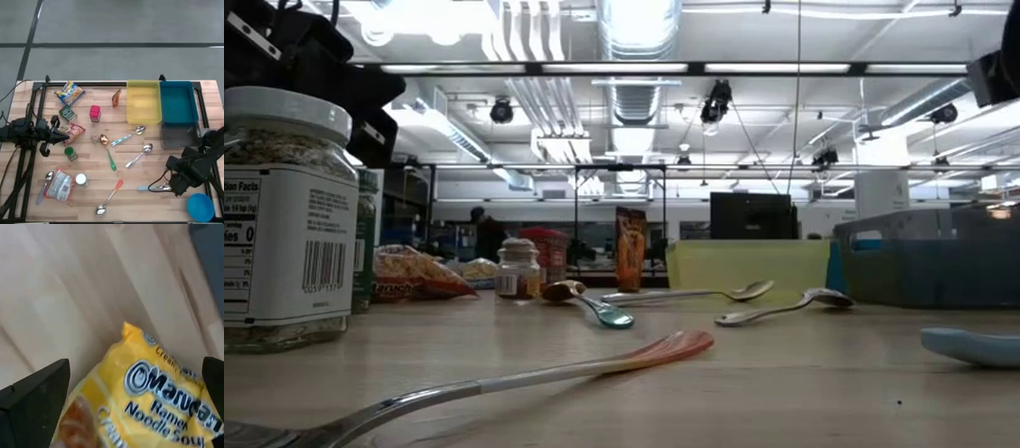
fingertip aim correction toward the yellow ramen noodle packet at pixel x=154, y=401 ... Right 1.1 centimetres, down 3.2 centimetres
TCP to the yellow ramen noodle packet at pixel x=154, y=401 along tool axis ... 1.3 centimetres
